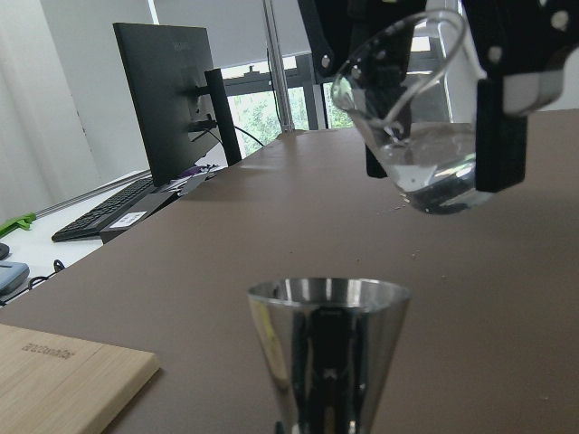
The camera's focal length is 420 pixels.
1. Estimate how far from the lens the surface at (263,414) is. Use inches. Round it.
13 in
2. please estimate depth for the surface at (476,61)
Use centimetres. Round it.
14 cm
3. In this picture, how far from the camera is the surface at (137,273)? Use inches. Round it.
23 in
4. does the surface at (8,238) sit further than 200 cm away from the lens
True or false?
false
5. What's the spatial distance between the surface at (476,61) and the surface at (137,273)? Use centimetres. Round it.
54 cm
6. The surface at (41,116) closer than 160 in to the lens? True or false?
true
